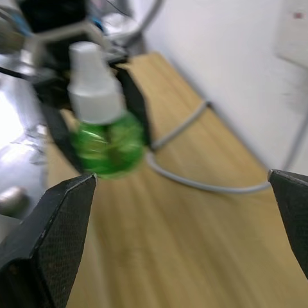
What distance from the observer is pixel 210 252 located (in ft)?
0.928

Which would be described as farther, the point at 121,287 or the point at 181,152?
the point at 181,152

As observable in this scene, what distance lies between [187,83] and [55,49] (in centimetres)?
38.3

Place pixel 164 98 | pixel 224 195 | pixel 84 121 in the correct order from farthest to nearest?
1. pixel 164 98
2. pixel 224 195
3. pixel 84 121

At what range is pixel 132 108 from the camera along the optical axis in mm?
181

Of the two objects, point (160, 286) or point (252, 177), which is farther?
point (252, 177)

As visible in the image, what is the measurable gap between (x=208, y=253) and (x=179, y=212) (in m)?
0.061

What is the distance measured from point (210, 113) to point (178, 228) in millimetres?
224

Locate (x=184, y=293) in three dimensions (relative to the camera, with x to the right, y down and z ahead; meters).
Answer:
(0.032, 0.144, 0.258)

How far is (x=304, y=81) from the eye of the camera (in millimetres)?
237

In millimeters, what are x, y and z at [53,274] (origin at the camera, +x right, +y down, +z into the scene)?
(-25, 30, 64)

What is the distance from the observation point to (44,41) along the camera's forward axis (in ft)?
0.549

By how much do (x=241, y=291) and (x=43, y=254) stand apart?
0.252 m

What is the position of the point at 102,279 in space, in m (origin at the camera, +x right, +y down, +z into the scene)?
(-0.056, 0.138, 0.276)

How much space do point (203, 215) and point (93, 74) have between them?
23.7 cm

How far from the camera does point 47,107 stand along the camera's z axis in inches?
7.08

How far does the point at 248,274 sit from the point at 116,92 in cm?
23.6

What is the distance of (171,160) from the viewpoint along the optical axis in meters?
0.381

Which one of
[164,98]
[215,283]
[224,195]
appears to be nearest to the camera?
[215,283]

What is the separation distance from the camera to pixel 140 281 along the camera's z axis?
10.67 inches

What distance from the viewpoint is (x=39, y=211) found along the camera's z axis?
0.232 ft

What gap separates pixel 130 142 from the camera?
157 millimetres

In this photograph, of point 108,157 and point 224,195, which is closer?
point 108,157
